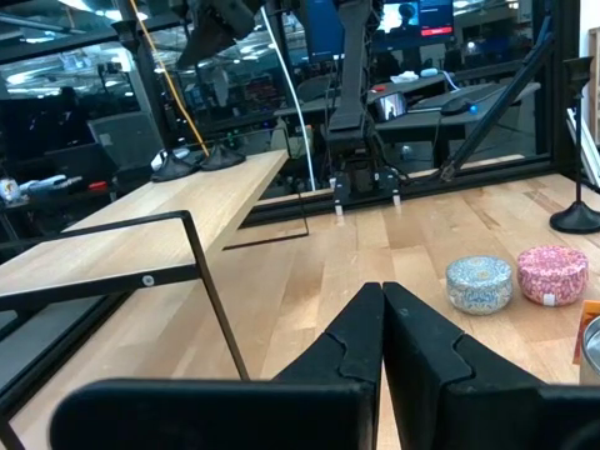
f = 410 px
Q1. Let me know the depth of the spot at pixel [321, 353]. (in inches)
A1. 2.6 inches

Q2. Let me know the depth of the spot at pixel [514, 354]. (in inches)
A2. 12.6 inches

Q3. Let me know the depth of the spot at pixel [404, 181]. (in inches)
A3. 30.4 inches

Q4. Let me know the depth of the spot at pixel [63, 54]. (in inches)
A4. 118.7 inches

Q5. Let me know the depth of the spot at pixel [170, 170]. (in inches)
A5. 23.7 inches

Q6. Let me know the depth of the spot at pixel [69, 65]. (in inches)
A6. 119.2 inches

